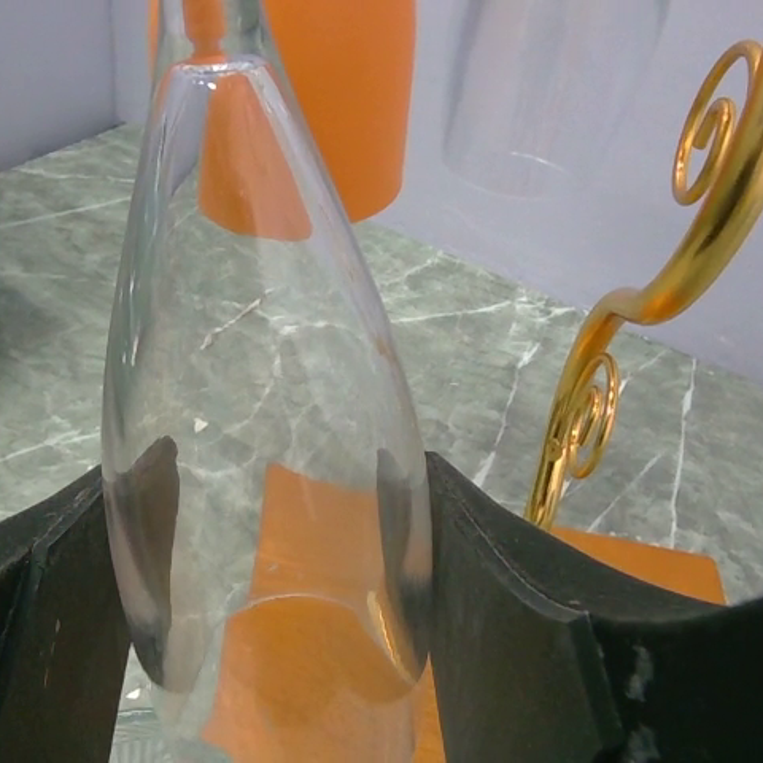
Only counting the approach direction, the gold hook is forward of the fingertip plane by 3.0 cm.
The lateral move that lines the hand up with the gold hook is 8.4 cm right.
